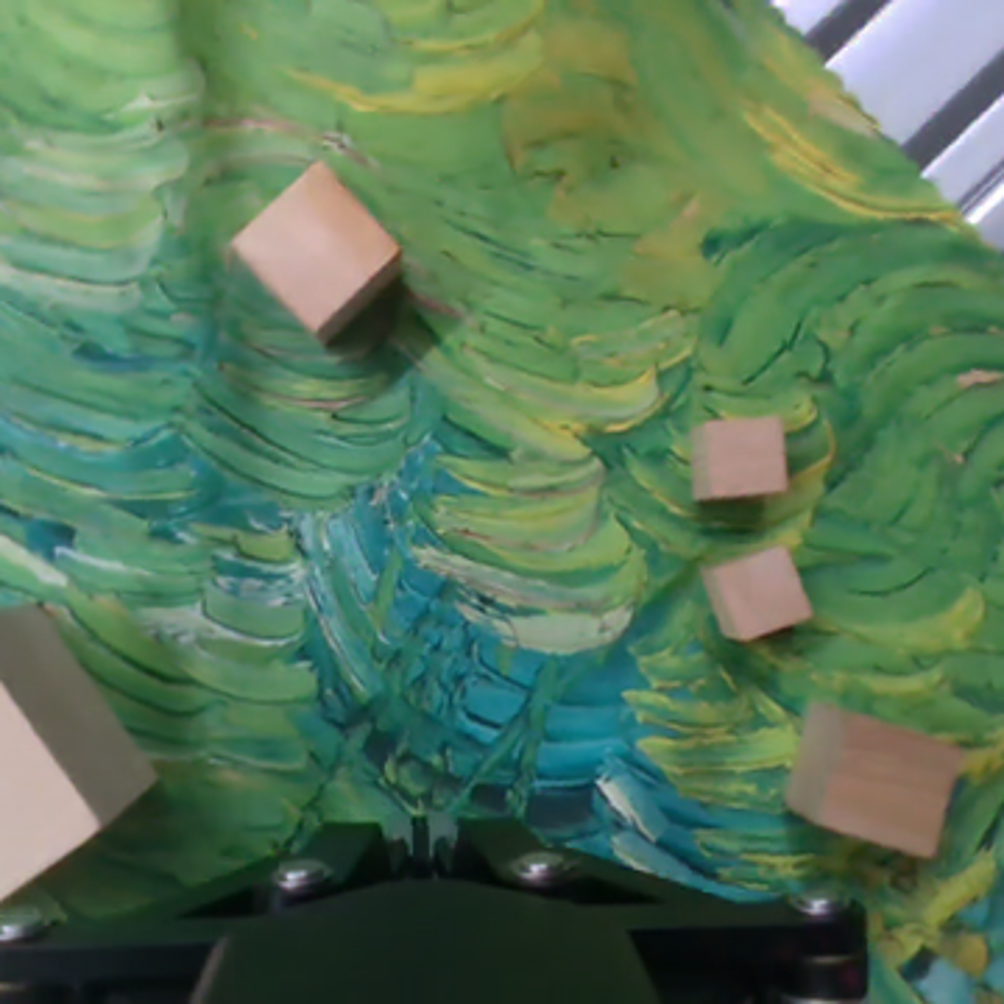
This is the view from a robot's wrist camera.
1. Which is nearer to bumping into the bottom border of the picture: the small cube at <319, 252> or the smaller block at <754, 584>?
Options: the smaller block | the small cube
the smaller block
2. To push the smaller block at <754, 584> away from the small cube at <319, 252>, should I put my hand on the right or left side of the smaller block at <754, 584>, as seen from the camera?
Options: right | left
left
